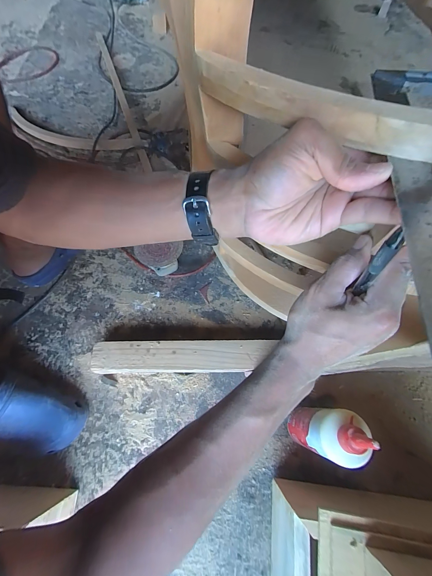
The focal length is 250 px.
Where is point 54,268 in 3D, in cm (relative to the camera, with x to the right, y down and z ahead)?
(-37.7, -4.5, 58.9)

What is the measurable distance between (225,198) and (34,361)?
0.560 meters

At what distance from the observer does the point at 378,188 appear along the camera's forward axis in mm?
171

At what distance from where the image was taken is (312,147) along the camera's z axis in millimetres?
165

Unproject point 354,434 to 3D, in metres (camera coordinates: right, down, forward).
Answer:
(0.161, 0.171, 0.294)

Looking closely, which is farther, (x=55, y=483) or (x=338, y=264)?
(x=55, y=483)

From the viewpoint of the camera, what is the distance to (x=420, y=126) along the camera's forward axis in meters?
0.153

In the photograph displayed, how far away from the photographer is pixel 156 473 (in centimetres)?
21.1

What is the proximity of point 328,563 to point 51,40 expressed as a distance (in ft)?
5.490

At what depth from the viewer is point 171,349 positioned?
1.658ft

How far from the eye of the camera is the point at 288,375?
8.80 inches

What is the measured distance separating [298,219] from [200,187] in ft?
0.282

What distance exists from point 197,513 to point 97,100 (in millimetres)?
1123

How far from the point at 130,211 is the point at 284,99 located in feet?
0.500

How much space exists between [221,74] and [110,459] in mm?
584

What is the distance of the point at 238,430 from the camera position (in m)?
0.211

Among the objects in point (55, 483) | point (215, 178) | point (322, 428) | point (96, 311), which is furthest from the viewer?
point (96, 311)

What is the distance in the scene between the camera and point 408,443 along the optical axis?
466 mm

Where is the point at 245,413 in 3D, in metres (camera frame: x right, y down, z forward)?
(0.025, 0.107, 0.216)

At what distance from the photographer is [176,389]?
1.685 feet

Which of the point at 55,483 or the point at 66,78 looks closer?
the point at 55,483

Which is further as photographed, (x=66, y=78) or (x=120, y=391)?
(x=66, y=78)

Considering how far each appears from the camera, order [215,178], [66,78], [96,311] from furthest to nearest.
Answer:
[66,78], [96,311], [215,178]
